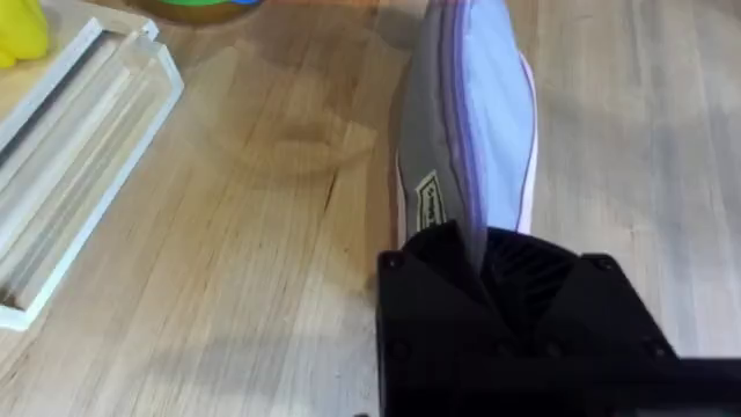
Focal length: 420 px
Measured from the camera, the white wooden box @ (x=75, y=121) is 25.4 cm away.
